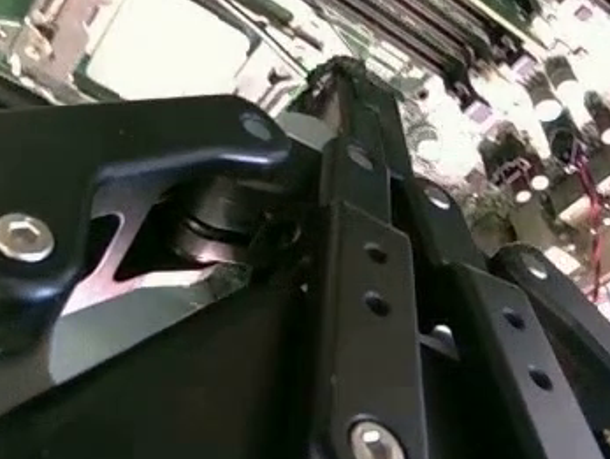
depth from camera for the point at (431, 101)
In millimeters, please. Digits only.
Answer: 237
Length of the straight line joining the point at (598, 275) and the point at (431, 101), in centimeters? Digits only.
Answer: 7.9
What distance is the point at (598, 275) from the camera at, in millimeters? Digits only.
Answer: 230
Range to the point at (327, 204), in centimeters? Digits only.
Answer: 10.3
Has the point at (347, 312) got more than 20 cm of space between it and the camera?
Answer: nope
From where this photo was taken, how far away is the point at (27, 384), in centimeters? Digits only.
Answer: 7.4
